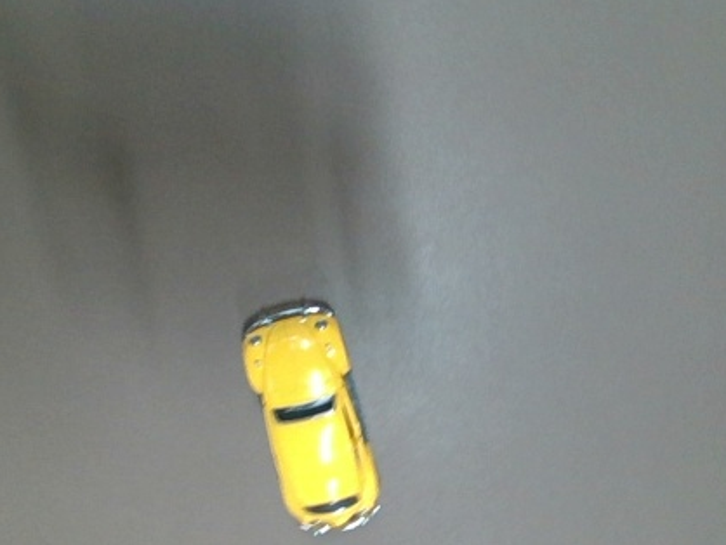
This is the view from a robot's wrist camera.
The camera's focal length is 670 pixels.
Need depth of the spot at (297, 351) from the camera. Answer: about 28.1 centimetres
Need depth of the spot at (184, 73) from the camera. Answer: about 29.1 centimetres
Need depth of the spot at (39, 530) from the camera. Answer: about 31.4 centimetres
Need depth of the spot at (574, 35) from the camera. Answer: about 29.8 centimetres
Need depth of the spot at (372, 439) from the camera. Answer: about 31.8 centimetres
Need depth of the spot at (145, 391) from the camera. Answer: about 30.8 centimetres
